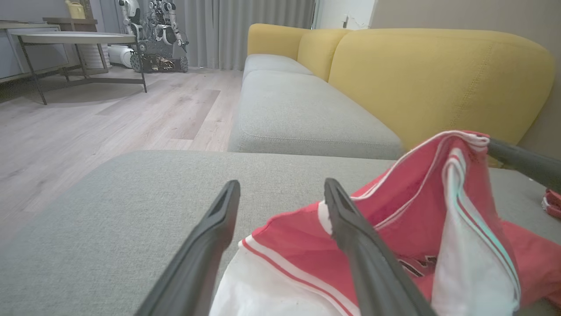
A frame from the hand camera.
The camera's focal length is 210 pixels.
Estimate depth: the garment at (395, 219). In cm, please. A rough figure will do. 19cm
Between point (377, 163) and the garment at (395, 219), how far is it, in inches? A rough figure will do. 11in
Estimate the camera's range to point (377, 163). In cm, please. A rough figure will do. 45cm
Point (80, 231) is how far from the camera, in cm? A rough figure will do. 24cm
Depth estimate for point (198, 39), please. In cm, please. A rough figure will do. 320cm
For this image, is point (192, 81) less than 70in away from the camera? no
